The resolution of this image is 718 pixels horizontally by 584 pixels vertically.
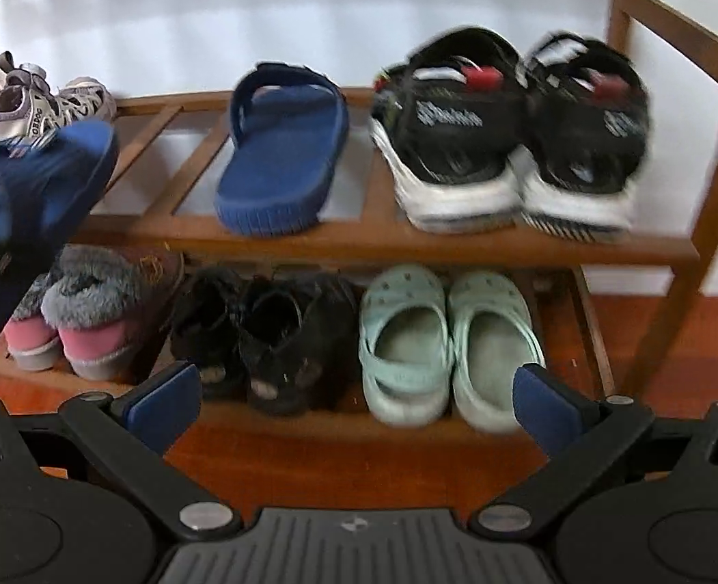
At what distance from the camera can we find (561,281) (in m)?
0.553

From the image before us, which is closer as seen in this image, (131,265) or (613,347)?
(131,265)

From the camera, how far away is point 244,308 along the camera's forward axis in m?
0.406

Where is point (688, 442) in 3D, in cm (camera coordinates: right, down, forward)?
(5.9, 2.9, 7.6)

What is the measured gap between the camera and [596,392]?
0.414 meters

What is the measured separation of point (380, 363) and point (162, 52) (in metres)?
0.357

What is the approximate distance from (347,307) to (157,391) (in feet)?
1.184

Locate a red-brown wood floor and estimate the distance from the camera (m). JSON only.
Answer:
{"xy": [318, 458], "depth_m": 0.453}

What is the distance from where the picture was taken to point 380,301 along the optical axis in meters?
0.472

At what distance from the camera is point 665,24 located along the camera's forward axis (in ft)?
0.875

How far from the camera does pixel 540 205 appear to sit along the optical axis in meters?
0.263

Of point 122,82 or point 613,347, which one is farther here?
point 613,347

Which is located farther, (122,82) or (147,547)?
(122,82)

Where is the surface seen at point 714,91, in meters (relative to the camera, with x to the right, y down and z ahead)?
(0.361, -0.192, 0.393)

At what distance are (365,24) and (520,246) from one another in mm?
261

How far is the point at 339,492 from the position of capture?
428mm

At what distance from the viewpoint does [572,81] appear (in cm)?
23.5

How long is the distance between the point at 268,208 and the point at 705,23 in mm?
434
